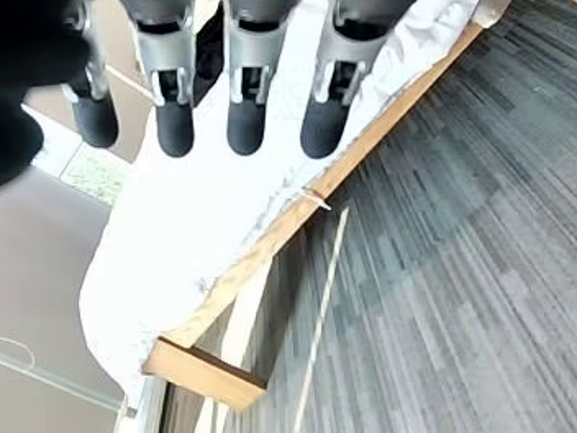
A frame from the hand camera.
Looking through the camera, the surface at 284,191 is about 1.07 m away.
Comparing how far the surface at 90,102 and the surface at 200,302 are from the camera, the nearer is the surface at 90,102.
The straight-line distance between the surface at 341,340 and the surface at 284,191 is 0.43 m.
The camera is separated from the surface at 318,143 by 0.17 m.
